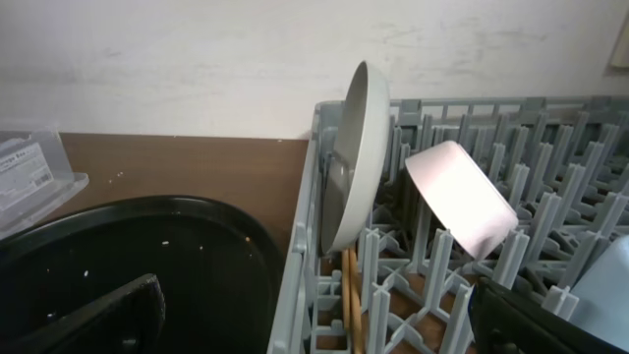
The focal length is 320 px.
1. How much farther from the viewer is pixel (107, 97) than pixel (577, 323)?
Approximately 47.1 cm
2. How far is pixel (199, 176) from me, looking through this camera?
Approximately 53.2 cm
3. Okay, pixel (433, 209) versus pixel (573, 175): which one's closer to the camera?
Pixel (433, 209)
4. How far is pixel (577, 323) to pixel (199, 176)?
Approximately 49.6 cm
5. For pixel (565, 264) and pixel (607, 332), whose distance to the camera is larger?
Pixel (565, 264)
